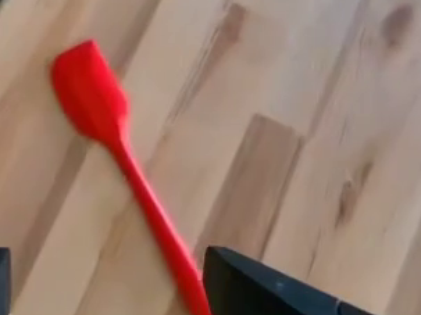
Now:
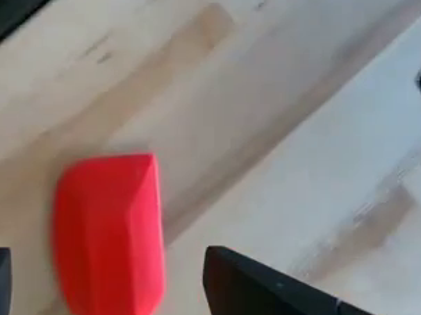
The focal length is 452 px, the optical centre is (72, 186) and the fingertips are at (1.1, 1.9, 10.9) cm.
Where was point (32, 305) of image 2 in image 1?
[63, 142]
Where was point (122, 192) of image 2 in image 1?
[84, 64]
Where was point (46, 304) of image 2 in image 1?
[71, 138]
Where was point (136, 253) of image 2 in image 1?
[105, 92]
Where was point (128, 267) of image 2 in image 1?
[103, 97]
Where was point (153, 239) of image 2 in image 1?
[110, 80]
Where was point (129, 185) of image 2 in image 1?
[86, 59]
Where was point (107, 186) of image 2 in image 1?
[75, 64]
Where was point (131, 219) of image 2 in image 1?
[94, 76]
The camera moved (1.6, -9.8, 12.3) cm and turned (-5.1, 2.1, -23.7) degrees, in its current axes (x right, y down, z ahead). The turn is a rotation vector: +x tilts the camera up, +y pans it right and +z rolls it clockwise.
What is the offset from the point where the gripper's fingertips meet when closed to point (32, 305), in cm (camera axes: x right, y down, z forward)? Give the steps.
Match in image 1: (63, 142)
Lens distortion: small
With the camera's turn undone = (63, 142) rotated by (5.1, -2.1, 23.7) degrees = (74, 99)
Disparity in y = 99 - 305 = -206 px
Pixels from centre = 99 - 186 = -87 px
Depth = (focal length * move down - pixels from centre * move ahead) / disparity = (452 * (-9.8) - (-87) * 12.3) / (-206) = (-4429.6 - (-1070.1)) / (-206) = -3359.5 / (-206) = 16.3 cm
Right of the camera = (x - centre x) * depth / focal length = (32 - 72) * 16.3 / 452 = -1.4 cm
Down from the camera = (y - centre y) * depth / focal length = (305 - 186) * 16.3 / 452 = 4.3 cm
Offset = (right, down, depth) - fingertips = (-1.4, 4.3, 16.3) - (1.1, 1.9, 10.9) = (-2.5, 2.4, 5.4) cm
Between the fingers? no
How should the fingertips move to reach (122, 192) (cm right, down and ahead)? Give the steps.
Match in image 1: (84, 64)
Lens distortion: small
With the camera's turn undone = (84, 64) rotated by (5.1, -2.1, 23.7) degrees = (126, 33)
Disparity in y = 33 - 192 = -159 px
Pixels from centre = 33 - 186 = -153 px
Depth = (focal length * move down - pixels from centre * move ahead) / disparity = (452 * (-9.8) - (-153) * 12.3) / (-159) = (-4429.6 - (-1881.9)) / (-159) = -2547.7 / (-159) = 16.0 cm
Right of the camera = (x - centre x) * depth / focal length = (122 - 72) * 16.0 / 452 = 1.8 cm
Down from the camera = (y - centre y) * depth / focal length = (192 - 186) * 16.0 / 452 = 0.2 cm
Offset = (right, down, depth) - fingertips = (1.8, 0.2, 16.0) - (1.1, 1.9, 10.9) = (0.7, -1.7, 5.1) cm
Between the fingers? no
